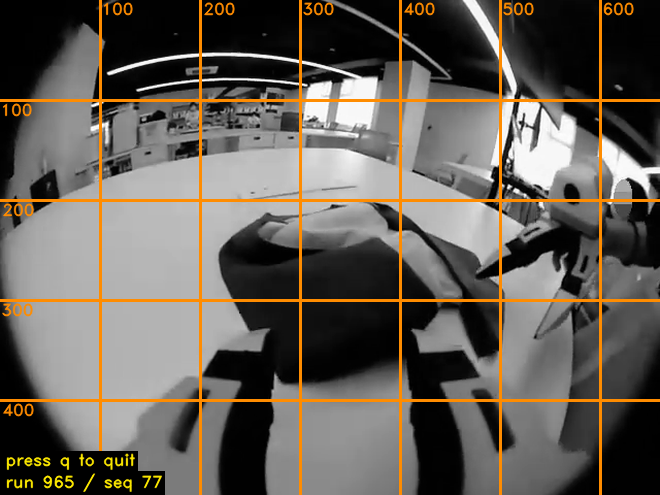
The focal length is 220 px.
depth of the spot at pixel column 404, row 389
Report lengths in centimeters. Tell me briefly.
Roughly 12.9 centimeters from the viewpoint.
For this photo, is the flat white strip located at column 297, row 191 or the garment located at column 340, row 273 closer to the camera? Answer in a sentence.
It's the garment.
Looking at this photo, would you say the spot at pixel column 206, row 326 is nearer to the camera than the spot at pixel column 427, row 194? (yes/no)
Yes
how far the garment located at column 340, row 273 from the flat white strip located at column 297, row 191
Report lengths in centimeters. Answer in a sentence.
I get 33.1 centimeters.
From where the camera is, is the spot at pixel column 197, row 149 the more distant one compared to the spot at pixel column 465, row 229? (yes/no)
Yes
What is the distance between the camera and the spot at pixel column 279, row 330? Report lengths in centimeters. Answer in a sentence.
It's roughly 14.5 centimeters from the lens.
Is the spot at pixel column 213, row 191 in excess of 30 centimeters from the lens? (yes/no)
Yes
